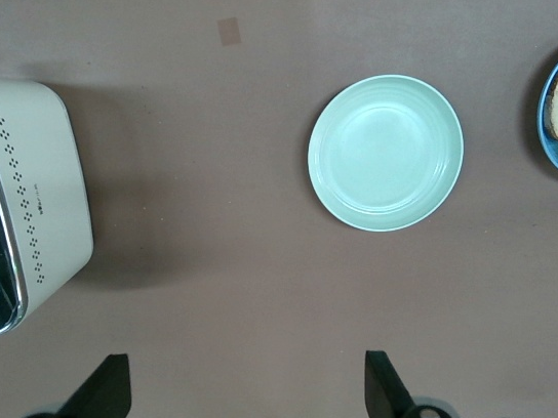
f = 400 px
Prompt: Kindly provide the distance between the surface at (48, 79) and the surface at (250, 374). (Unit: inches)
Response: 19.5 in

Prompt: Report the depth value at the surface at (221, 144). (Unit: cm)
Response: 51.7 cm

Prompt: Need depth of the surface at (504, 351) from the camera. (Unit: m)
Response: 0.615 m

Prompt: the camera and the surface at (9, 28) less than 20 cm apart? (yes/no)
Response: no

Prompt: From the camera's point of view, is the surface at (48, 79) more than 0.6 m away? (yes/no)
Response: no

